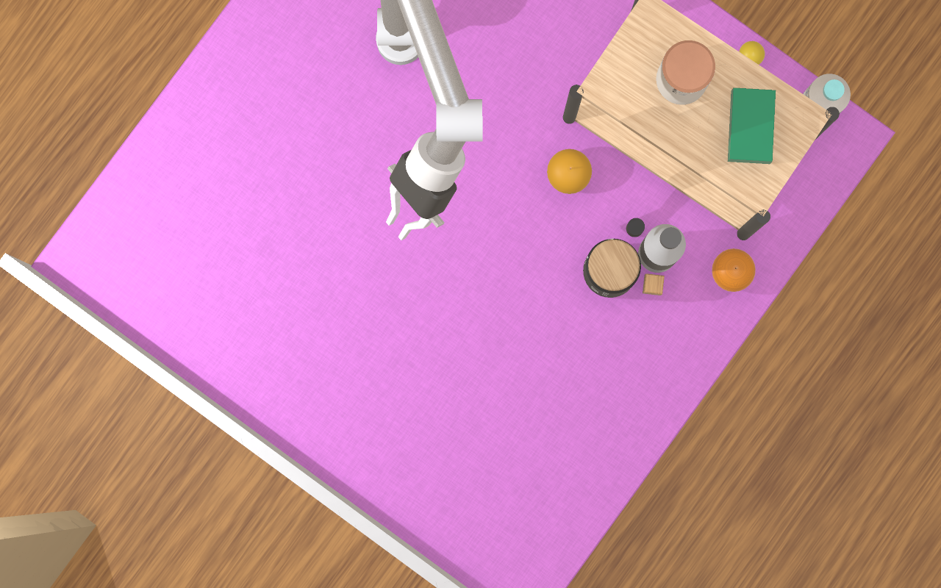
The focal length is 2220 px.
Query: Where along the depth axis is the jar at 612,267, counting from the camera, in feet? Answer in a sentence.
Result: The range from the camera to the jar at 612,267 is 10.8 ft.
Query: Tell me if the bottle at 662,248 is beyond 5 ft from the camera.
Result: Yep.
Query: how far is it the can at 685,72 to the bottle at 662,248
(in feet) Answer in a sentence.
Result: distance from the can at 685,72 to the bottle at 662,248 is roughly 0.9 ft
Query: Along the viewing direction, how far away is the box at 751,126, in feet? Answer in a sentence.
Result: Relative to the camera, the box at 751,126 sits at a depth of 10.4 ft.
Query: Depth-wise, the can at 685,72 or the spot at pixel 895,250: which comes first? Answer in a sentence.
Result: In this photo, of the can at 685,72 and the spot at pixel 895,250, the one closer to the camera is the can at 685,72.
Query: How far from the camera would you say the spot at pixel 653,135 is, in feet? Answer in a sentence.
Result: The spot at pixel 653,135 appears at a camera distance of 10.5 ft.
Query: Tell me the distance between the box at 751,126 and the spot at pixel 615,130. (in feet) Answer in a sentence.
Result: The 3D distance between the box at 751,126 and the spot at pixel 615,130 comes to 1.0 ft.
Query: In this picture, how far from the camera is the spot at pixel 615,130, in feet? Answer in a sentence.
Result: The distance from the camera to the spot at pixel 615,130 is 11.2 ft.
